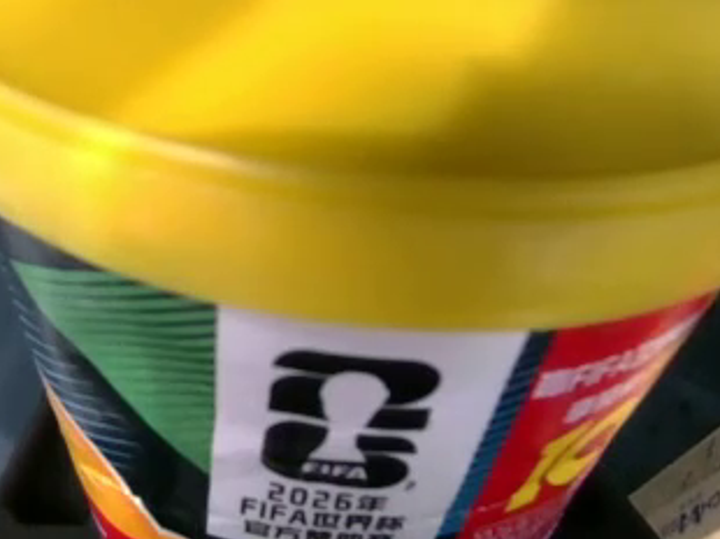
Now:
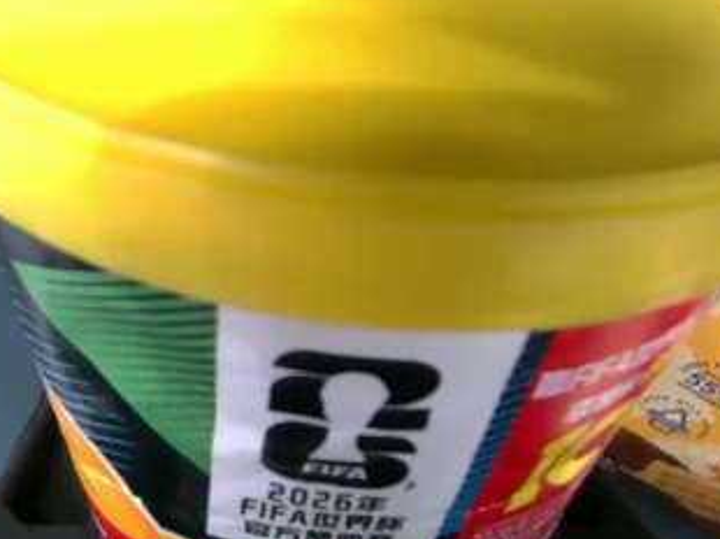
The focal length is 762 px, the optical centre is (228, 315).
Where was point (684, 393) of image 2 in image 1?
out of view
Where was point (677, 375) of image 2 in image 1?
out of view
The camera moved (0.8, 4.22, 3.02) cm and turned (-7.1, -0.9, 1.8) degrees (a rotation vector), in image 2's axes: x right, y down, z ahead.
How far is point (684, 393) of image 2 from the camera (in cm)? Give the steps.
Same point in image 1: out of view, so can't triangulate
Estimated depth ≈ 21.4 cm
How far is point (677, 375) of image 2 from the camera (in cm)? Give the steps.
Same point in image 1: out of view, so can't triangulate
Estimated depth ≈ 20.9 cm
